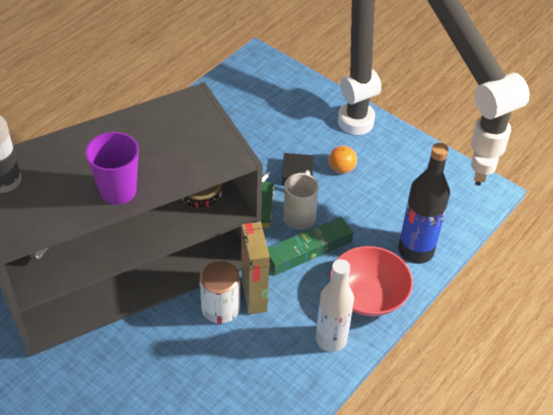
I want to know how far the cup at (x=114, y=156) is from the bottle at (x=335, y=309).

about 0.47 meters

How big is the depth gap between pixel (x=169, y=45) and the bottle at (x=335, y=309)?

about 2.02 meters

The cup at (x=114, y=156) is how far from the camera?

about 1.58 meters

